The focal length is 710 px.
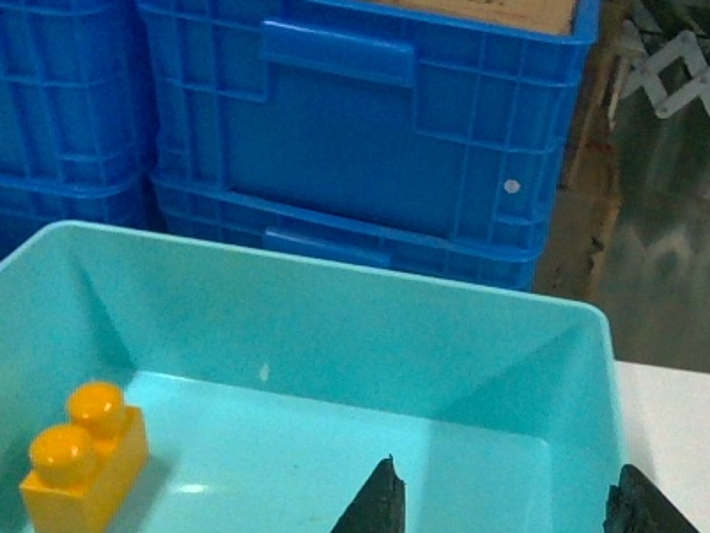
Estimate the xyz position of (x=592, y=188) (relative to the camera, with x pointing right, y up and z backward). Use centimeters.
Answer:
(31.9, 10.6, -93.9)

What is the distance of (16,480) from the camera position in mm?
378

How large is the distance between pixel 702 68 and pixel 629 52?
14.2 centimetres

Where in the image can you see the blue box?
(448, 300)

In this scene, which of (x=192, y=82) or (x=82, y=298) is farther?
(x=192, y=82)

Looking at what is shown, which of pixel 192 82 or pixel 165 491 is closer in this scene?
pixel 165 491

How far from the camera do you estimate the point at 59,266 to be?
419 mm

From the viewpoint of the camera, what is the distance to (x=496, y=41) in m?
0.452

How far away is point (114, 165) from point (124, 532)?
0.300 m

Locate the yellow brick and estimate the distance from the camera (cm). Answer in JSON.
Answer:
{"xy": [82, 459], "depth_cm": 32.9}

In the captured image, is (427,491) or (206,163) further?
(206,163)

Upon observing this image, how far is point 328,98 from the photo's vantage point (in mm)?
508

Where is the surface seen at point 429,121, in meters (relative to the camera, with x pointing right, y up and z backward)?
(0.051, 0.099, -0.494)

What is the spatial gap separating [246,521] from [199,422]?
79 mm

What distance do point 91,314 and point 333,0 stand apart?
0.811 ft

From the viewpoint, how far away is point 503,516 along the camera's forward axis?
373 millimetres

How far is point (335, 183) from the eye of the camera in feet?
1.787

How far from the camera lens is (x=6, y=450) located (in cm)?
38.4

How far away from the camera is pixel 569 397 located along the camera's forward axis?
1.286 ft
